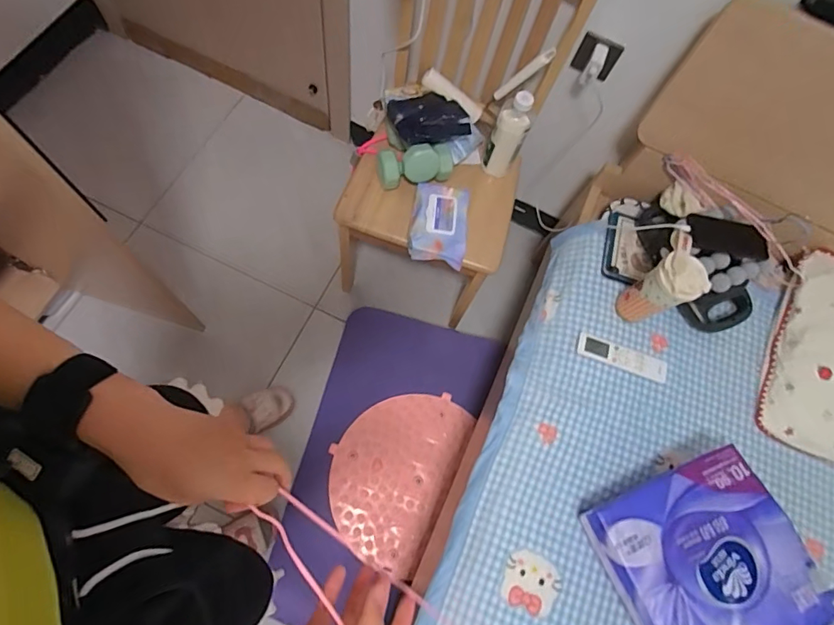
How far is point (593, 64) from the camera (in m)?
0.959
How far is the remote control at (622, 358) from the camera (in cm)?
96.3
